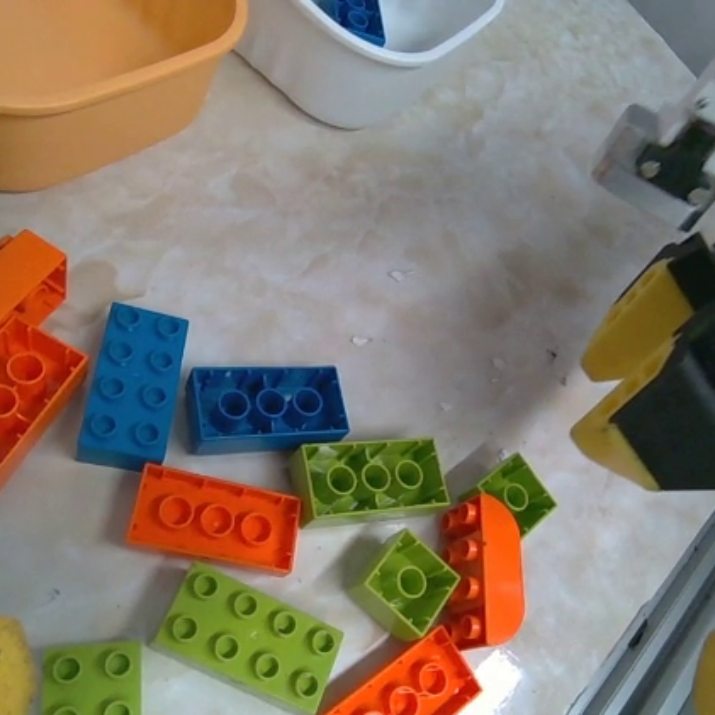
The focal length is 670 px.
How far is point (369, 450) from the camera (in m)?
0.296
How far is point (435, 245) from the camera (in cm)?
38.4
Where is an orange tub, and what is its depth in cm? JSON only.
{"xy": [58, 68], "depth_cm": 32.7}
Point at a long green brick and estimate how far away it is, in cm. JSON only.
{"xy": [349, 483], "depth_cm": 28.1}
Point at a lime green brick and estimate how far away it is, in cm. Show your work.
Pixel: (406, 586)
Opposite edges: (377, 622), (433, 554)
Size in the image = √((433 - 377)² + (622 - 554)²) = 88 px
True size ≈ 3.6 cm
Distance from the camera = focal length × true size / size in the image = 670 × 3.6 / 88 = 27.4 cm
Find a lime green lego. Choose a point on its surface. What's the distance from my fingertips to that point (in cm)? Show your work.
Where the fingertips would meet: at (364, 657), depth ≈ 9.4 cm
Lime green lego: at (225, 627), depth ≈ 23.7 cm
Forward = object depth - fingertip depth = 23.7 - 9.4 = 14.3 cm
Right of the fingertips ≈ -4.8 cm
Down from the fingertips ≈ 4.2 cm
Distance = √(forward² + right² + down²) = √(14.3² + (-4.8)² + 4.2²) = 15.7 cm
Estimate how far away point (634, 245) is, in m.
0.460
